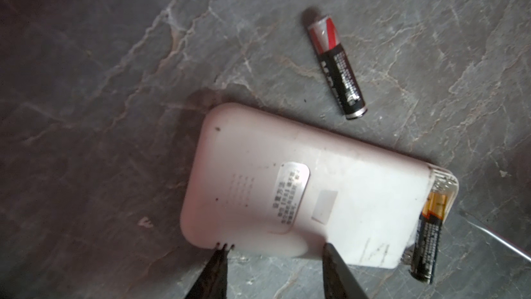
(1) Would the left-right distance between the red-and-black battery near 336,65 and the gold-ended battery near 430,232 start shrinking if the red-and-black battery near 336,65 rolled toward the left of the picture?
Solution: no
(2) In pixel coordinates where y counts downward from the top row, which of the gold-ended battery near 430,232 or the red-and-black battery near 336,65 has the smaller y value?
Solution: the red-and-black battery
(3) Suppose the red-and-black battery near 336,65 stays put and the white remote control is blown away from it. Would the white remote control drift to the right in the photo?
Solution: no
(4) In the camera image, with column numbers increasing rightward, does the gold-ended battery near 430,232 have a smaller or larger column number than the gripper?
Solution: larger
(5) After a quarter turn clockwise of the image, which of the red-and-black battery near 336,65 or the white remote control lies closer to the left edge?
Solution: the white remote control
